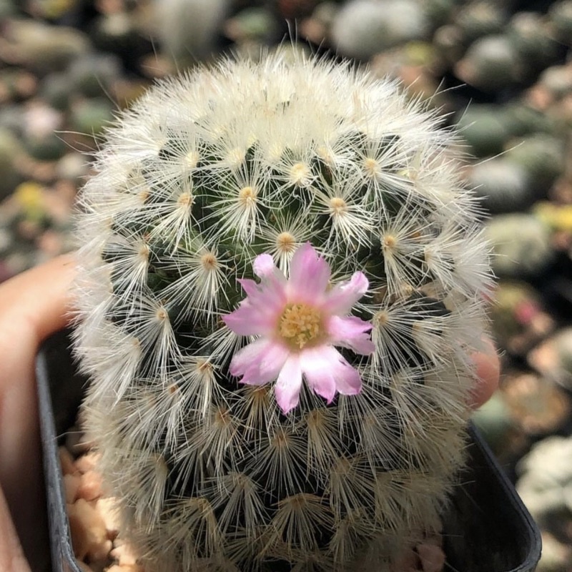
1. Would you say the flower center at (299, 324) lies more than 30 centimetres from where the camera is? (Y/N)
N
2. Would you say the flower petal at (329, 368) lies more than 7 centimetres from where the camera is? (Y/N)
Y
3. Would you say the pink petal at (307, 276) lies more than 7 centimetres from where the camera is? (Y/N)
Y
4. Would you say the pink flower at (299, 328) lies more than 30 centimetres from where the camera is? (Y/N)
N
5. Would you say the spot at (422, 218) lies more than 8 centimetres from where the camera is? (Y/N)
Y
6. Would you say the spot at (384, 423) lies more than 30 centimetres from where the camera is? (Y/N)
N
